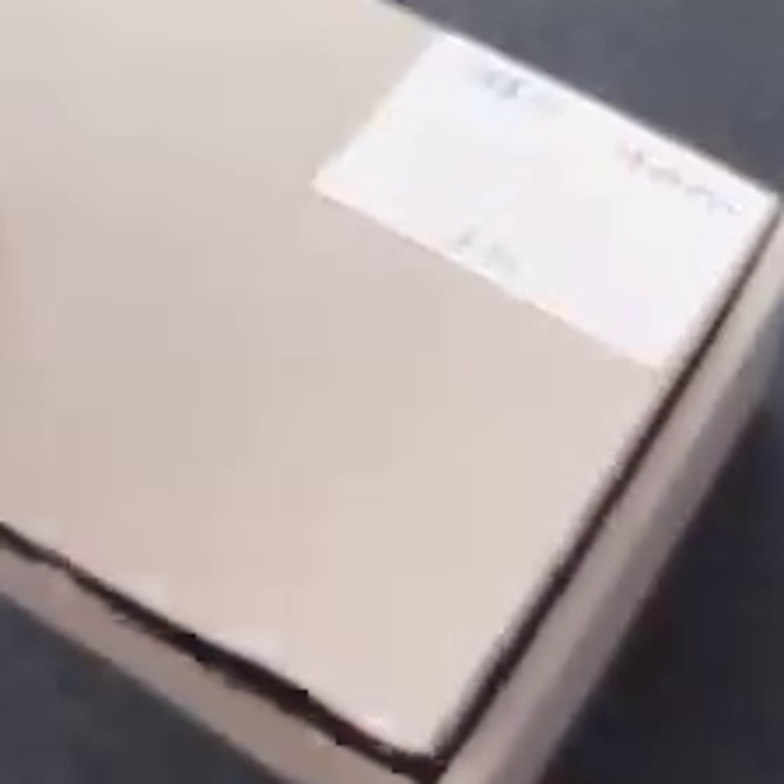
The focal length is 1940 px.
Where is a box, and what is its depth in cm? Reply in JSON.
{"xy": [323, 365], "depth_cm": 32.0}
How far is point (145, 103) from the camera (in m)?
0.339
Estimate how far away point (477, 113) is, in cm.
33.4
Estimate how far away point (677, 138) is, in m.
0.432
